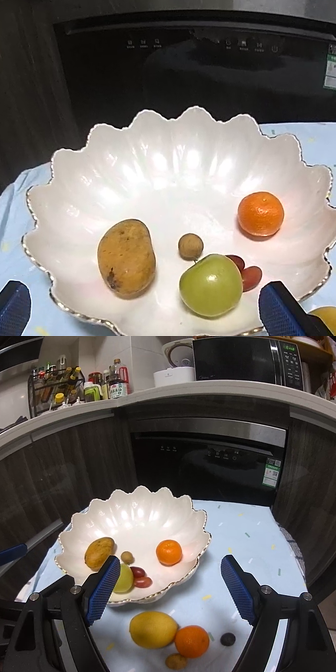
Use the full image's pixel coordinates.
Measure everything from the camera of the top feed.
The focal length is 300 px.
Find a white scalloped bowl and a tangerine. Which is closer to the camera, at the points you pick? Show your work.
White scalloped bowl: pixel (187, 167), depth ≈ 34.9 cm
Tangerine: pixel (261, 215), depth ≈ 25.6 cm
Compare the depths: 25.6 < 34.9
Closer to the camera: tangerine
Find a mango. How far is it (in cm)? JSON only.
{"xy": [126, 258], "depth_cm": 23.0}
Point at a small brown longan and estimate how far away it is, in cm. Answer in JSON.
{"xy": [191, 246], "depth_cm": 26.0}
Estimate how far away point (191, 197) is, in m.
0.33
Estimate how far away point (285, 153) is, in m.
0.29
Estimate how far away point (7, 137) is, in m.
0.55
